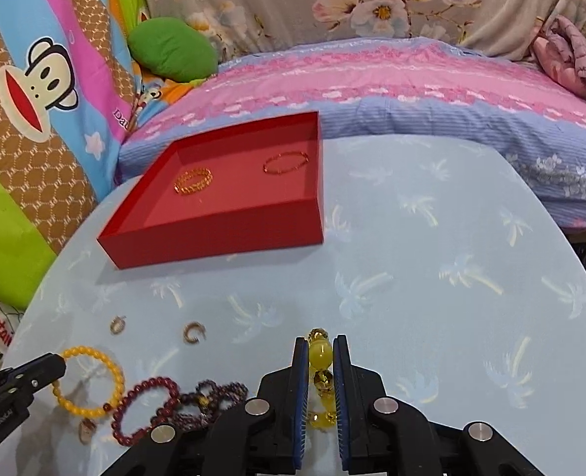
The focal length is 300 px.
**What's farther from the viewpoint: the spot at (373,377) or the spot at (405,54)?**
spot at (405,54)

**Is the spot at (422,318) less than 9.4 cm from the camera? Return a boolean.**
false

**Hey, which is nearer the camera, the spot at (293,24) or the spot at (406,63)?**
spot at (406,63)

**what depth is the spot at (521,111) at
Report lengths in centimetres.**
40.9

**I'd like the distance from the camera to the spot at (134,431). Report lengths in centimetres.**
17.0

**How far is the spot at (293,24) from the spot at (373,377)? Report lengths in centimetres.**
126.3

